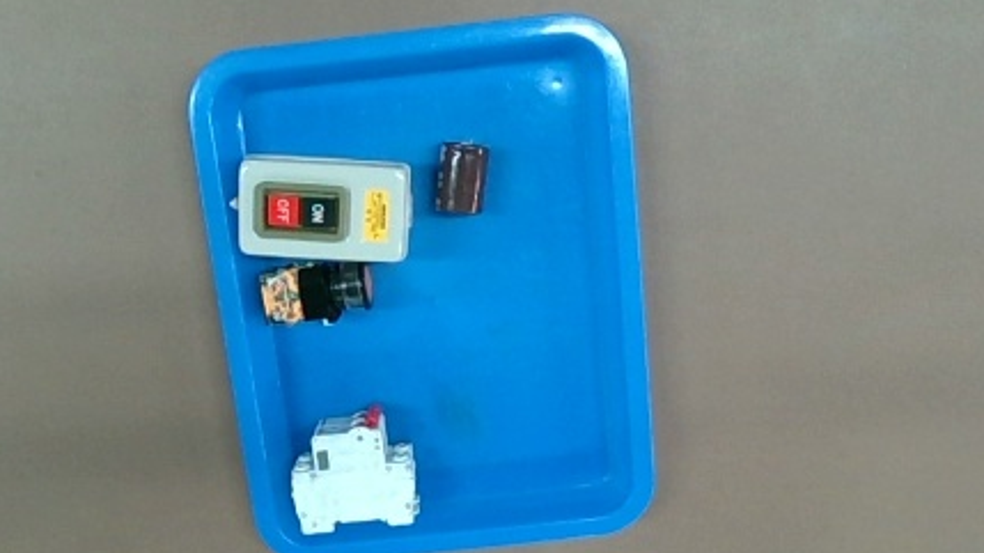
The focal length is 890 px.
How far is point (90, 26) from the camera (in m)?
0.543
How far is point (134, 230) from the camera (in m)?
0.571
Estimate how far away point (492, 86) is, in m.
0.552
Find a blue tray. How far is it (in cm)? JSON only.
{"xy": [501, 340], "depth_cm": 58.9}
